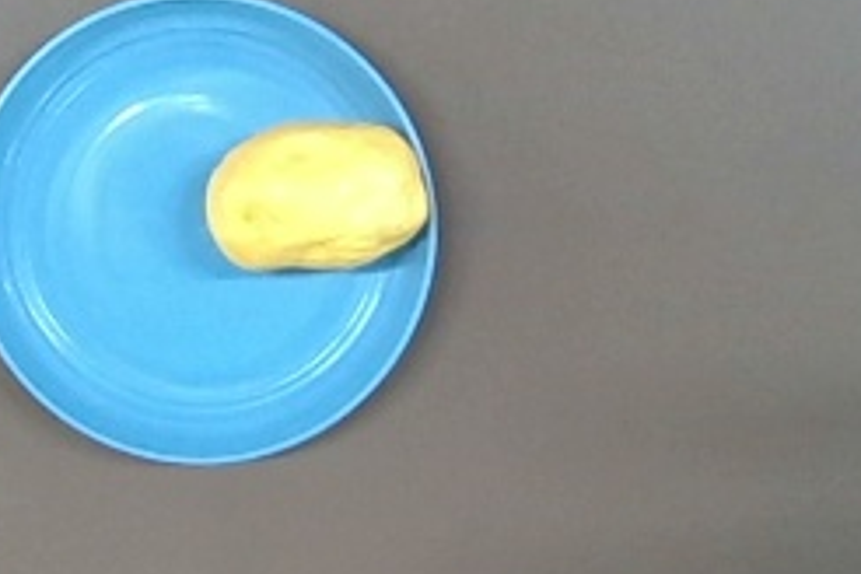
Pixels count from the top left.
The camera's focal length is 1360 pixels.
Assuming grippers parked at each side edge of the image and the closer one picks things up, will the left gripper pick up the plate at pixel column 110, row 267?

Yes.

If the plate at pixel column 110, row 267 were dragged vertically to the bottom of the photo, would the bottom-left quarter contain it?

Yes.

